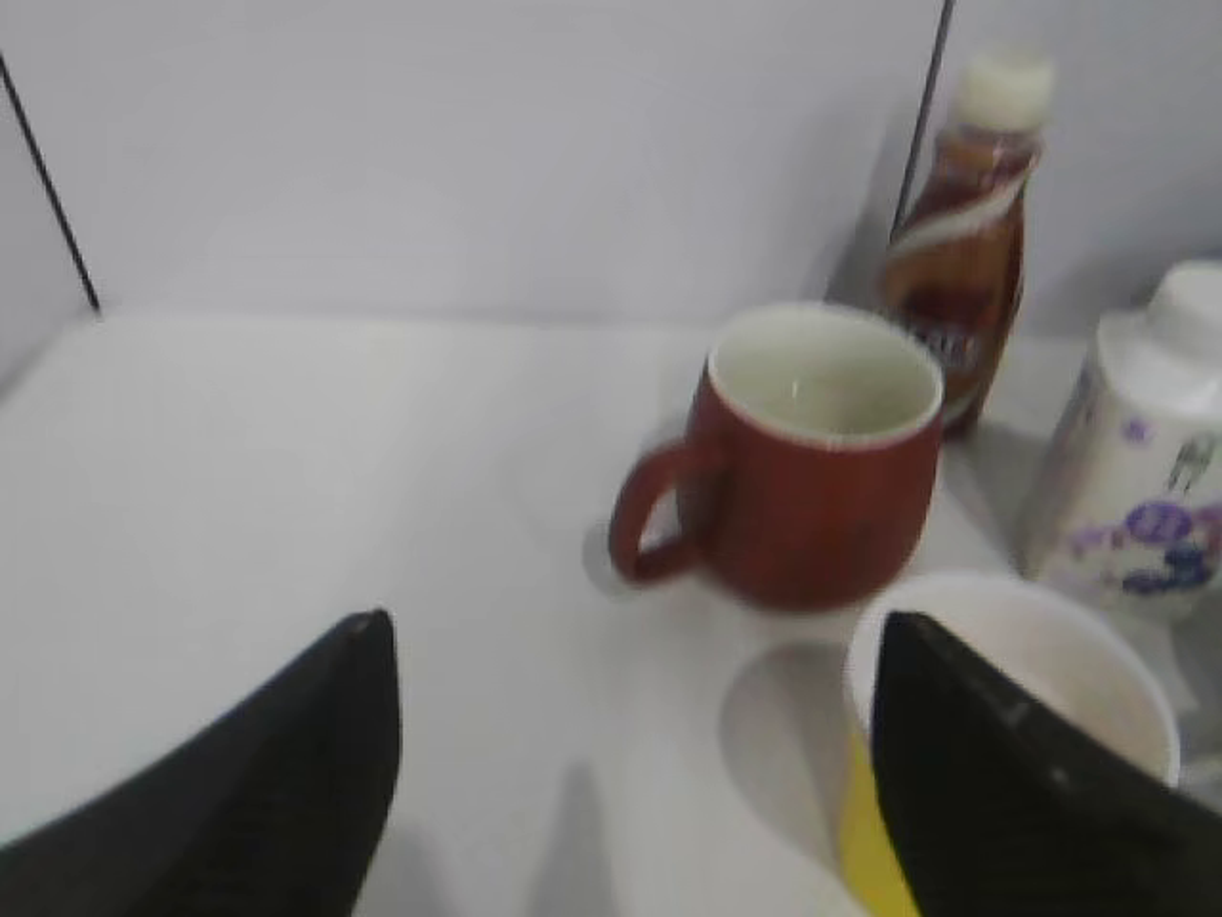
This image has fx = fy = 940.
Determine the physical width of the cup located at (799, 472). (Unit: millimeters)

82

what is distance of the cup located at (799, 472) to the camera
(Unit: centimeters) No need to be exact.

29

